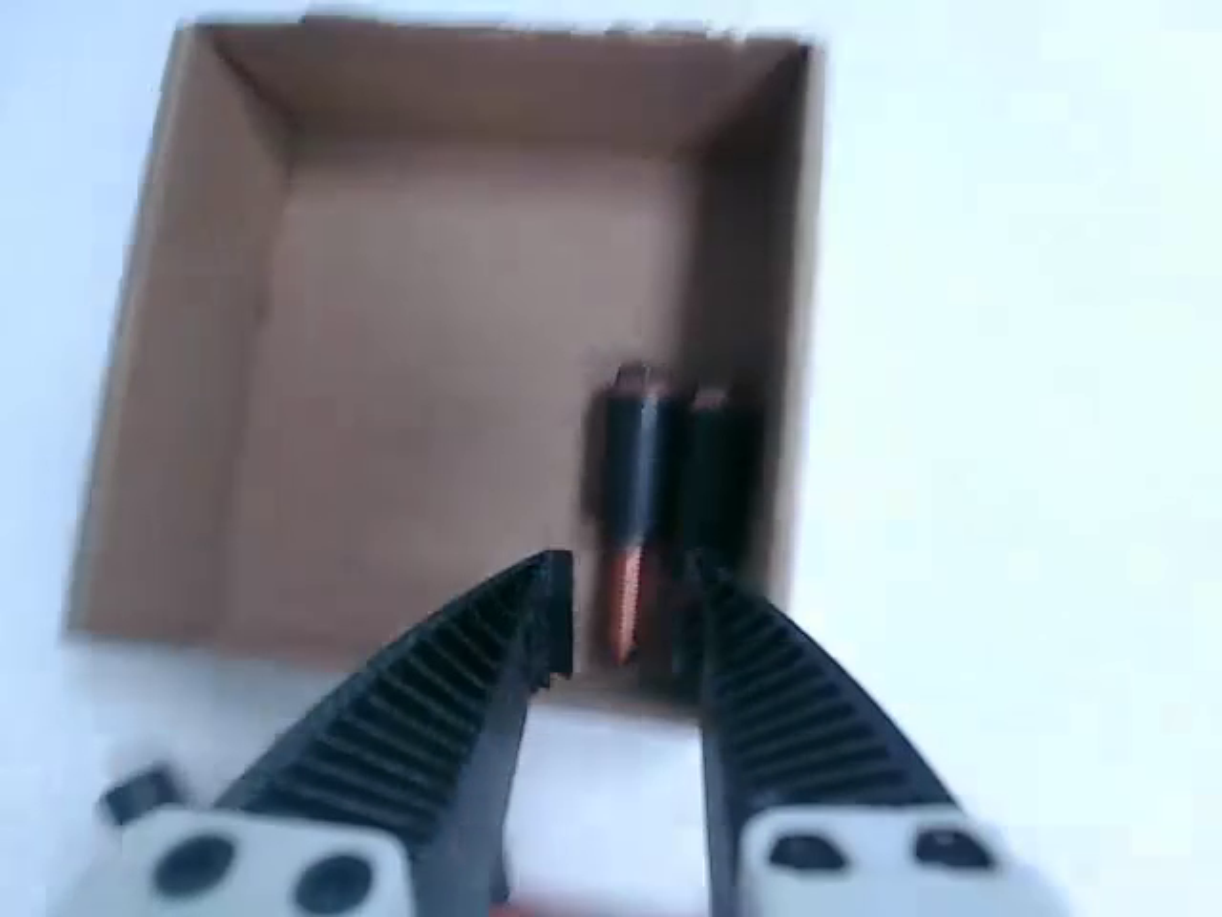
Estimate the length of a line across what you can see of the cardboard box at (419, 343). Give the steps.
Real size ≈ 15.2 cm
Opposite edges: (119, 327), (805, 365)
Size in the image = √((805 - 119)² + (365 - 327)²) = 687 px
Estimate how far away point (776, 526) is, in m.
0.169
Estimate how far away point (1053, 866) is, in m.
0.200
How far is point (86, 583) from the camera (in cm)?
18.7
